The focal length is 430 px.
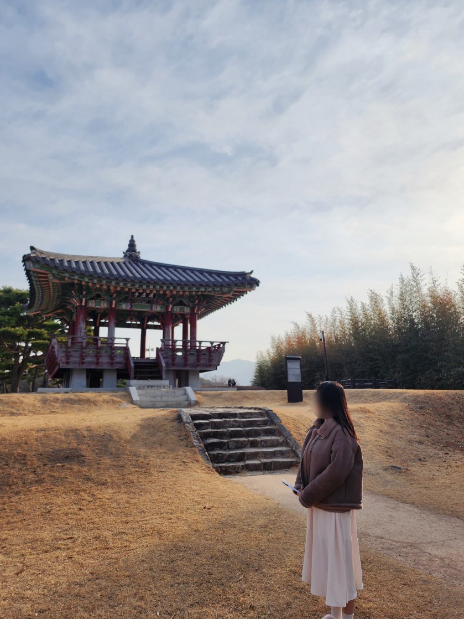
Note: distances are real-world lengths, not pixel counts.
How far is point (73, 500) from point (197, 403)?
26.4ft

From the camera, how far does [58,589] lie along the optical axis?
3.31 meters

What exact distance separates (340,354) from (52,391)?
14.2m

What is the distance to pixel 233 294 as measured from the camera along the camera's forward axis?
18.5m

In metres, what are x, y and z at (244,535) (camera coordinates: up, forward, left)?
(-2.35, 4.36, -0.13)

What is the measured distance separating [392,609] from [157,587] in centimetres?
175

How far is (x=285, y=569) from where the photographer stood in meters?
3.59

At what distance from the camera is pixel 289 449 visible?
8.52 m

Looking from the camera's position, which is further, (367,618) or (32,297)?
(32,297)

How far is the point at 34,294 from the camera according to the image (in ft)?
60.5

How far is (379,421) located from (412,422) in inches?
43.3

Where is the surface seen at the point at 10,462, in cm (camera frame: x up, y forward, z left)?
(-237, 647, 342)

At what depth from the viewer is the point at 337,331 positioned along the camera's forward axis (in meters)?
24.1

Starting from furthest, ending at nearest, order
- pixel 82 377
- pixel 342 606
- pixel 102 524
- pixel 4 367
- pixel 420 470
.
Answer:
pixel 4 367 → pixel 82 377 → pixel 420 470 → pixel 102 524 → pixel 342 606

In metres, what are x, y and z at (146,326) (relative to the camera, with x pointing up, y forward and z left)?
(-0.90, 21.36, 4.29)

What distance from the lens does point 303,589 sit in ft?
10.7

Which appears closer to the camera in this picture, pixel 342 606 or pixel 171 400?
pixel 342 606

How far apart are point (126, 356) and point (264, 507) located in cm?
1177

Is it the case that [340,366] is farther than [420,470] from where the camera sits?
Yes

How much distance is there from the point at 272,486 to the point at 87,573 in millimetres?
3652

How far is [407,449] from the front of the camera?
366 inches

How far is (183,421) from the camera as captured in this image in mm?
8858

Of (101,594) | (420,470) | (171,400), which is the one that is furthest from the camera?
(171,400)
